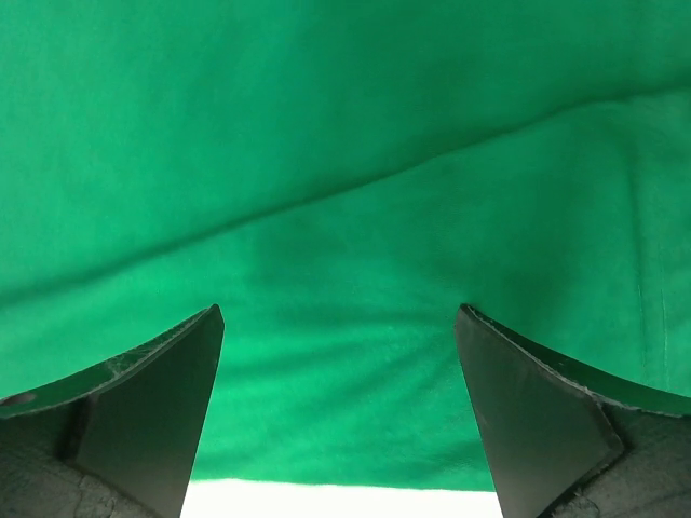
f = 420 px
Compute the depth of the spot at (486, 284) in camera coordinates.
Depth: 143 mm.

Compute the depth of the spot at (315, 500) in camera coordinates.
Depth: 218 mm.

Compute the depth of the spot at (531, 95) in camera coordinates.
Depth: 116 mm.

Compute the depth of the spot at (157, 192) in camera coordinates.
Depth: 160 mm.

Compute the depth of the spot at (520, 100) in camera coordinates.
Depth: 116 mm.

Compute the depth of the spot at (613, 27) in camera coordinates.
Depth: 105 mm.

